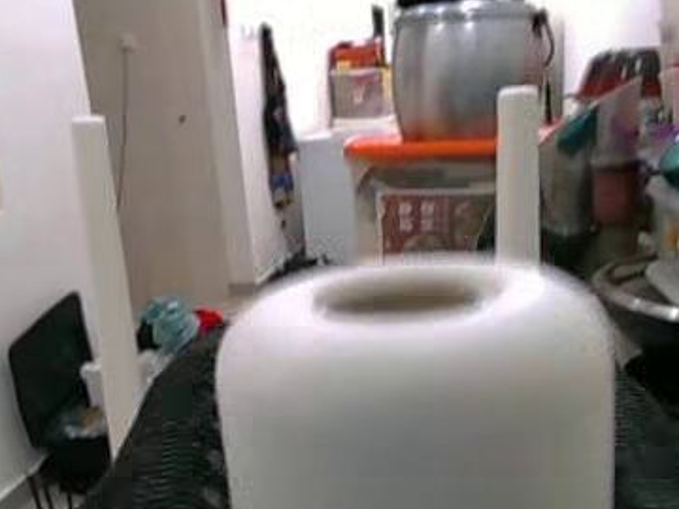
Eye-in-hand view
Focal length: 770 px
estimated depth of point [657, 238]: 111 centimeters
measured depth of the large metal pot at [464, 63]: 129 centimeters
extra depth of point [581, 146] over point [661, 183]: 19 centimeters
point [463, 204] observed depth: 130 centimeters
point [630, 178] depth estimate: 130 centimeters
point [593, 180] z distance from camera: 130 centimeters
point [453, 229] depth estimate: 132 centimeters
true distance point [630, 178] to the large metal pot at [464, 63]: 34 centimeters
